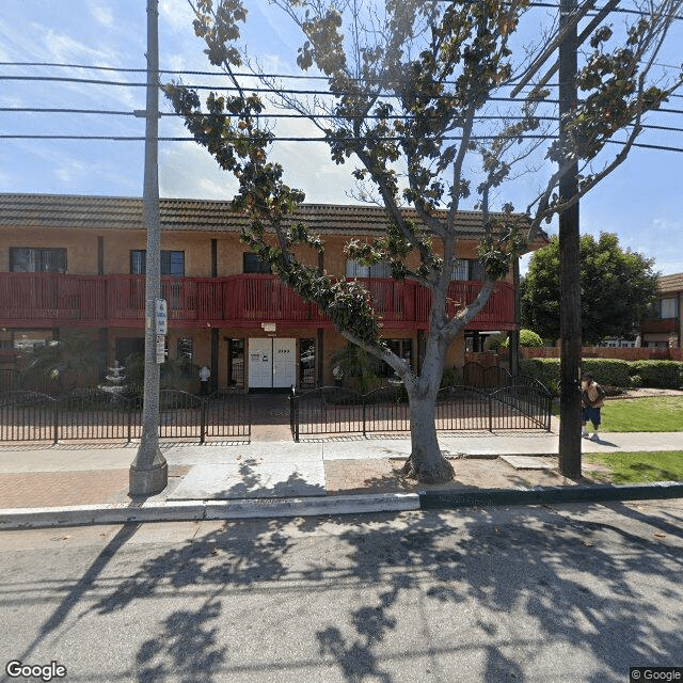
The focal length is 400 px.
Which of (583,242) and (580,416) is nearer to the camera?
(580,416)

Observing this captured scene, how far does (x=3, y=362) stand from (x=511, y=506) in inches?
675

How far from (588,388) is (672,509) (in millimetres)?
3785

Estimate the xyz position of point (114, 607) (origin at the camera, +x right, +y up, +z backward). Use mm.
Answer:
(-1959, -2300, -3488)

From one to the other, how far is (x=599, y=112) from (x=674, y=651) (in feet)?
22.2

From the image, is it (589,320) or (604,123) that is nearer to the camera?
(604,123)

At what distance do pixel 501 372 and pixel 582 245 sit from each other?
460 inches

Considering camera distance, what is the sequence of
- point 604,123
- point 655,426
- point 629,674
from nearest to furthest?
point 629,674 → point 604,123 → point 655,426

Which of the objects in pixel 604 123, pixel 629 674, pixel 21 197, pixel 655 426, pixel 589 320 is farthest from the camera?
pixel 589 320

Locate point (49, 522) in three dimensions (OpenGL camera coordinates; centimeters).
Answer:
(-380, -235, -526)

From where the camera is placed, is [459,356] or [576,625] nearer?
[576,625]

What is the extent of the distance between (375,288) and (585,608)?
11.1m

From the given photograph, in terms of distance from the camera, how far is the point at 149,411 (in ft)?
20.7

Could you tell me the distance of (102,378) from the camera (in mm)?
14672

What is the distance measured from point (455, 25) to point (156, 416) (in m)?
7.82

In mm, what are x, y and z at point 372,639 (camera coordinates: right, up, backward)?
(242, -2293, -3105)

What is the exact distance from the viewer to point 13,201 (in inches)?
616

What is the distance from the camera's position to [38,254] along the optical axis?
15344mm

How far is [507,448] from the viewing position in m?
8.29

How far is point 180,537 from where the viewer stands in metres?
4.94

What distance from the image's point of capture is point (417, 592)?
371 cm

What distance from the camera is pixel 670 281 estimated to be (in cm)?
3278

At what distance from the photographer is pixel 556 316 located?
75.8 ft
